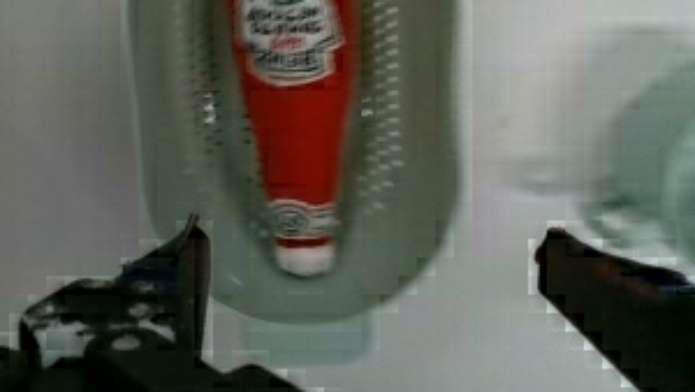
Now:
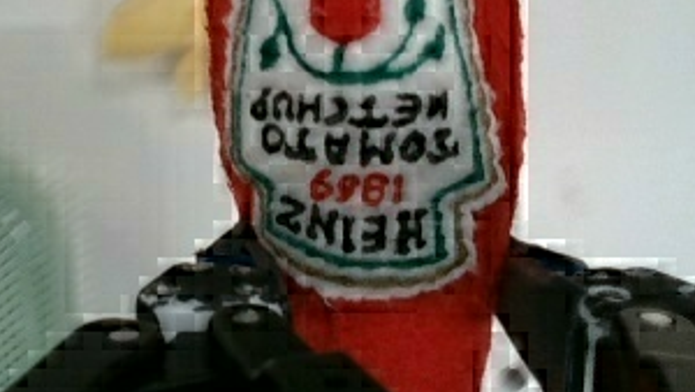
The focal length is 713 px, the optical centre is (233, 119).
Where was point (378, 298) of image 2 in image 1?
moved
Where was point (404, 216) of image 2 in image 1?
moved
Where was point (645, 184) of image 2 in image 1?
out of view
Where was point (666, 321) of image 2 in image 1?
on the gripper
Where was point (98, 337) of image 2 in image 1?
on the gripper
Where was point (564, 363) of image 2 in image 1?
on the gripper
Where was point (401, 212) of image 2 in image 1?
moved
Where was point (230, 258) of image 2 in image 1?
on the gripper
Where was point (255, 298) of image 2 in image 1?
on the gripper
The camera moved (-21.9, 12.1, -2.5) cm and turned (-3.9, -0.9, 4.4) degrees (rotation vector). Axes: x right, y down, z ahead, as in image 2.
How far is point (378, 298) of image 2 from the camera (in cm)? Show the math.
Same point in image 1: it moved, so can't triangulate
Depth by eye ≈ 14.2 cm
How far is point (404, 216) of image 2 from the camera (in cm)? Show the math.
Same point in image 1: it moved, so can't triangulate
Depth by eye ≈ 13.8 cm
